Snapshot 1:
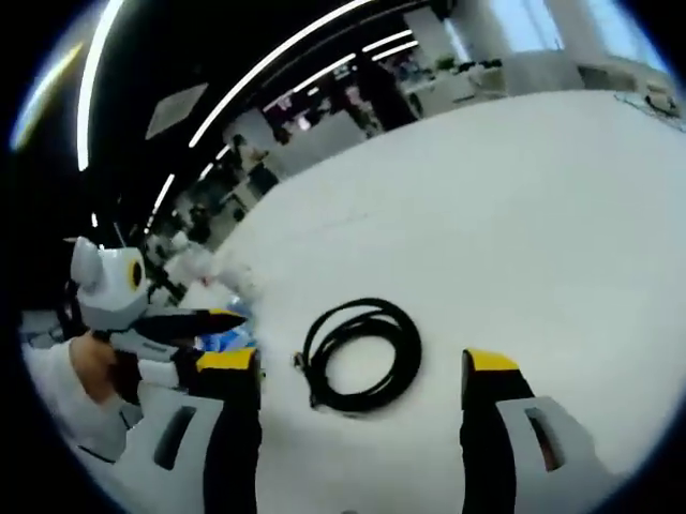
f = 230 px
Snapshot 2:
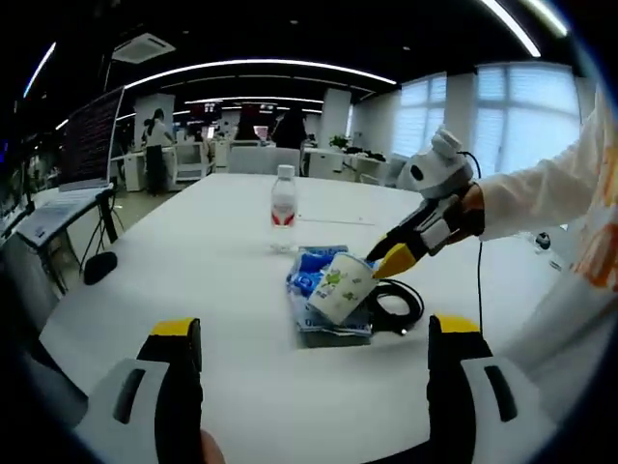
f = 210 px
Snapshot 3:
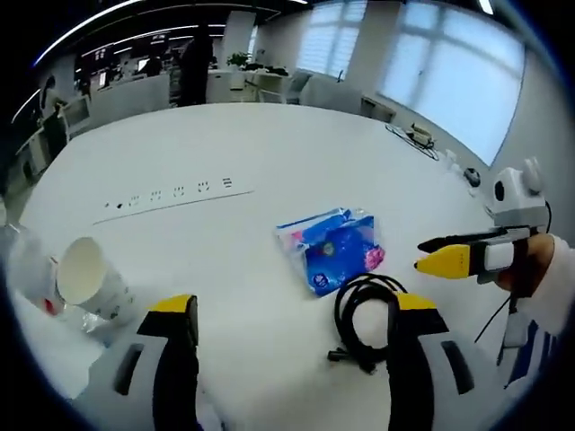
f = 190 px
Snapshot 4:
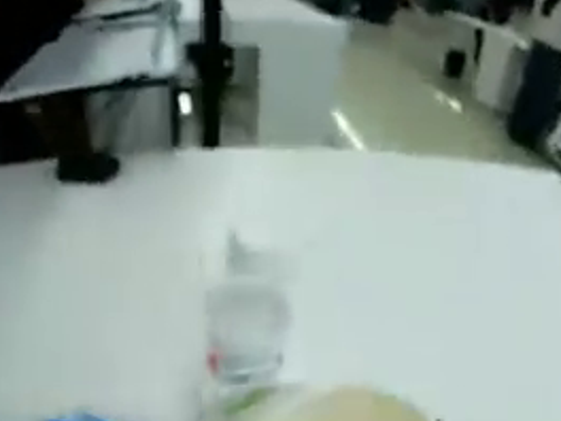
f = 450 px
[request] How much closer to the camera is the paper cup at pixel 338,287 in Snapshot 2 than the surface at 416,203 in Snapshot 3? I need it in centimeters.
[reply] 15.7 centimeters
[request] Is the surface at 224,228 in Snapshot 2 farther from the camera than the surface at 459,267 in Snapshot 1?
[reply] Yep
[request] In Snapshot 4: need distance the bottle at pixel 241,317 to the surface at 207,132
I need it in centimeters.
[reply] 61.3 centimeters
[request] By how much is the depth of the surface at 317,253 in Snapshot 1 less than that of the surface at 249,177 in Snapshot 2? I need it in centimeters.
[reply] 64.6 centimeters
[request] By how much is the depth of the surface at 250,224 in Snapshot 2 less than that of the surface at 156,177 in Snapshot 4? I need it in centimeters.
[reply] 10.8 centimeters
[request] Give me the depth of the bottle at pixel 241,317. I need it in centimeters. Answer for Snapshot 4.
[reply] 26.2 centimeters
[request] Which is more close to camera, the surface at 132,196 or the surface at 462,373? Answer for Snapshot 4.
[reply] The surface at 462,373
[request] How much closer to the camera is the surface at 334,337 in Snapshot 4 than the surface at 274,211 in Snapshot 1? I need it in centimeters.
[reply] 32.6 centimeters
